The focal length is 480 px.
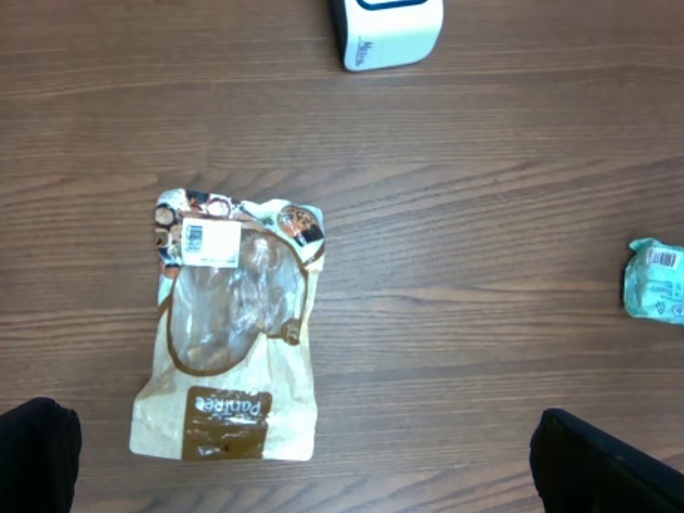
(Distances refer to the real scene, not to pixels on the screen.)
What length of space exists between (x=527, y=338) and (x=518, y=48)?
29.5cm

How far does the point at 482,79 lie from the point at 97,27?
0.383 meters

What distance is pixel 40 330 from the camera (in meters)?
0.401

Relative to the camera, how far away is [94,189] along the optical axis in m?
0.424

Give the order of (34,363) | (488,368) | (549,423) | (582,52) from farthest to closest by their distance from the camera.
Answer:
(582,52) > (488,368) > (34,363) > (549,423)

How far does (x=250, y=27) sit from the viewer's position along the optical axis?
1.540 ft

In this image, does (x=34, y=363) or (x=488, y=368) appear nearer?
(x=34, y=363)

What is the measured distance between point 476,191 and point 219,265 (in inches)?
10.12

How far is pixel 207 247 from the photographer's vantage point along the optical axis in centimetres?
40.1

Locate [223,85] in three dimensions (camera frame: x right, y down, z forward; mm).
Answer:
(-114, -165, 457)

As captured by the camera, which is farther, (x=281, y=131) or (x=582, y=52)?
(x=582, y=52)

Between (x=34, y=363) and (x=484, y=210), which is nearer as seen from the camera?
(x=34, y=363)

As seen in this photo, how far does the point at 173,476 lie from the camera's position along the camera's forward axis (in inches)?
15.81

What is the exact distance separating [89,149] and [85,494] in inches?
11.94

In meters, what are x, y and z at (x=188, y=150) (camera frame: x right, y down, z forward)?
(-0.145, -0.099, 0.443)

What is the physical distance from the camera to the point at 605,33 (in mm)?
530

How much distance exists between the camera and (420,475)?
43.5 cm

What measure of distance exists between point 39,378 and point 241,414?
180mm

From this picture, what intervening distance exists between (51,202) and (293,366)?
0.864 ft

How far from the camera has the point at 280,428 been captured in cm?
40.8

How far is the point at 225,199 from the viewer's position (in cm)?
42.3

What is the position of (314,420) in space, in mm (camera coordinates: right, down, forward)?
(-25, 143, 423)

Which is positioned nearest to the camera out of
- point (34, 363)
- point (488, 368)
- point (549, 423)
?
point (549, 423)
